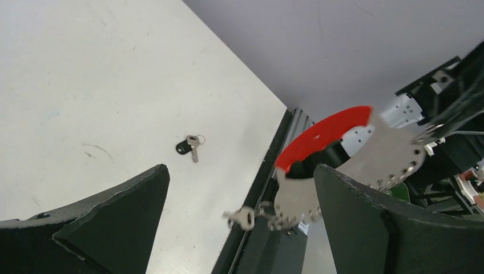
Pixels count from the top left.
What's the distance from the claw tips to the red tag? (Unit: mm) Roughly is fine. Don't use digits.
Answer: one hundred thirty-one millimetres
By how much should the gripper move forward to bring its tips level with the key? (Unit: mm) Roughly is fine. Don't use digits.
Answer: one hundred ninety-five millimetres
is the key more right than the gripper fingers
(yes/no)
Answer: no
